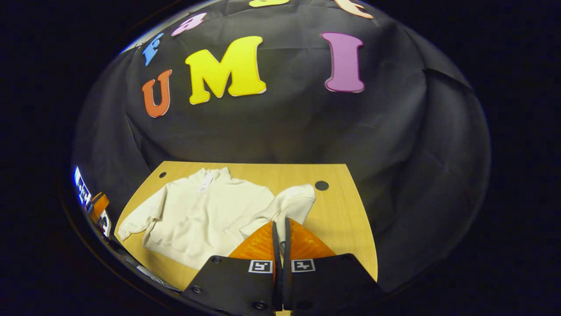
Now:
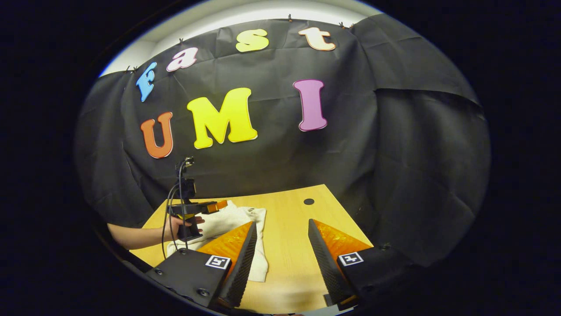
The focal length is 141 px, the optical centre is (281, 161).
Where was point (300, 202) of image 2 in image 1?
[310, 181]
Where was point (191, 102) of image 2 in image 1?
[190, 56]
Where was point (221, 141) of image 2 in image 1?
[219, 95]
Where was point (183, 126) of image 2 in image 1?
[181, 82]
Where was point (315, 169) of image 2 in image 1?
[339, 143]
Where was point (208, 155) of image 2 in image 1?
[206, 113]
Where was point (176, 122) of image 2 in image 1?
[174, 79]
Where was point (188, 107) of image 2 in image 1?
[186, 61]
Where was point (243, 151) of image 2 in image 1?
[247, 108]
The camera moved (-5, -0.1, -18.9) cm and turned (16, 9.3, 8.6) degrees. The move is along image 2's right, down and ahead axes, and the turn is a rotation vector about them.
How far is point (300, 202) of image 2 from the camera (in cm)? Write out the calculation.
Match in image 1: (310, 181)
Lens distortion: too large to triangulate
Depth ≈ 68.1 cm
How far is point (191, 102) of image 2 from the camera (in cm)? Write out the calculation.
Match in image 1: (190, 56)
Lens distortion: too large to triangulate
Depth ≈ 59.1 cm
